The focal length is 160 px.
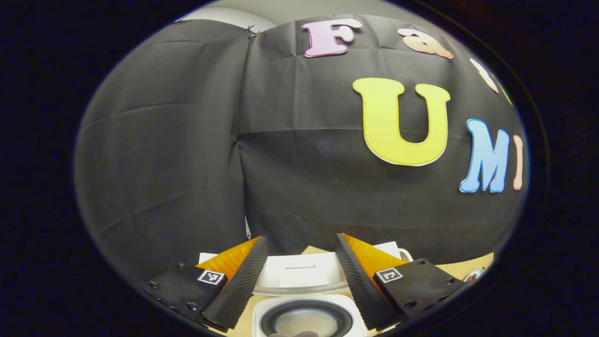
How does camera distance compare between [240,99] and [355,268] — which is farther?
[240,99]

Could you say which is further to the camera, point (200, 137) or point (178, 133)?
point (200, 137)

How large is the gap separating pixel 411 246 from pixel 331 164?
1.907ft

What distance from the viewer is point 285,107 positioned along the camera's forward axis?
0.579m

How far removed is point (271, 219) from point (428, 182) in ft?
2.437

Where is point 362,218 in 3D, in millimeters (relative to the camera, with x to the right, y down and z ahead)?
(251, 223, 539)

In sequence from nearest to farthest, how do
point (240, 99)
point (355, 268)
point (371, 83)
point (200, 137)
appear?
point (355, 268) < point (371, 83) < point (200, 137) < point (240, 99)

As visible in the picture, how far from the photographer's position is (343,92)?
18.35 inches

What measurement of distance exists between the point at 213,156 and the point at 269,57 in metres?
0.631

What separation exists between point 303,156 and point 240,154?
1.129 feet

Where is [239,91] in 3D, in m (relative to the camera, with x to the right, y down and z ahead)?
(-0.318, -0.461, 0.664)

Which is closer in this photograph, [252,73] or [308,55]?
[308,55]

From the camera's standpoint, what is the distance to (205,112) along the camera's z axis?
544mm

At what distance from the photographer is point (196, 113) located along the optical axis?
511 mm

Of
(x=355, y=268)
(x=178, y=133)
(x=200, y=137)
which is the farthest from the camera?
(x=200, y=137)

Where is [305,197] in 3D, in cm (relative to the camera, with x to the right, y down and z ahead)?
(2.5, 13.5, 62.3)

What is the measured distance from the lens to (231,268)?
0.078m

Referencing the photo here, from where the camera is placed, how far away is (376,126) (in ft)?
1.427

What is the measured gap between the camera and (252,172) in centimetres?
71.9

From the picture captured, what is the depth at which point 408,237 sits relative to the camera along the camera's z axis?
18.20 inches

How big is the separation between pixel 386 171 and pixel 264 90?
2.093ft

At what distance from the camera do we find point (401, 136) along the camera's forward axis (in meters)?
0.414

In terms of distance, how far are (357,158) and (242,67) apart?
2.662 feet
